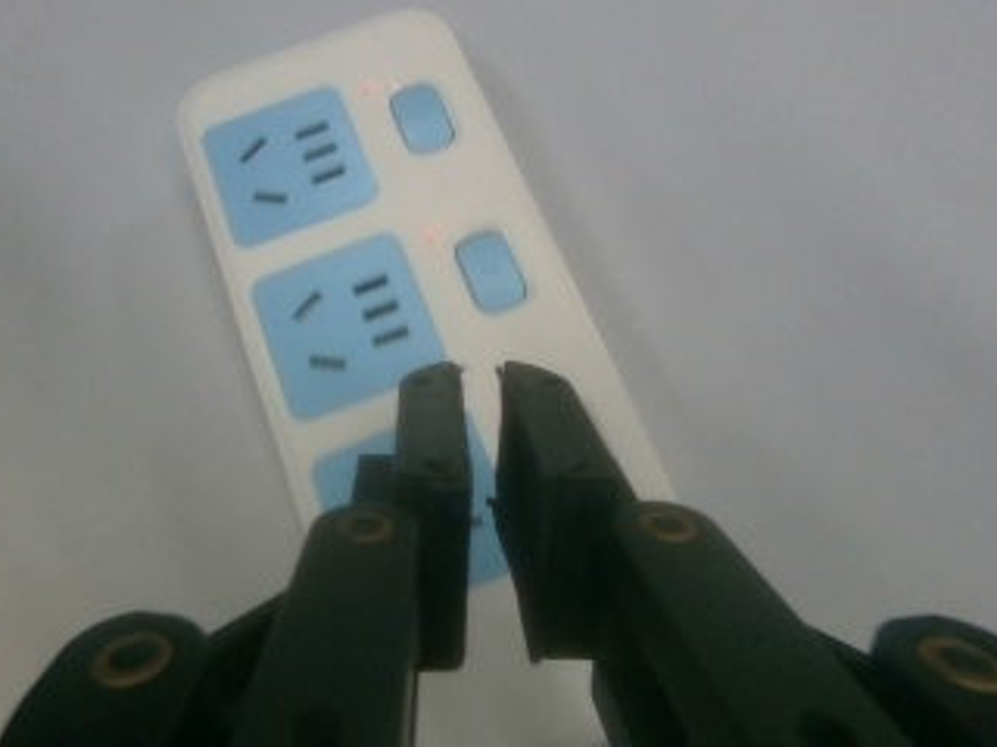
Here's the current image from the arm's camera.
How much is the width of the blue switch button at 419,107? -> 1.2 cm.
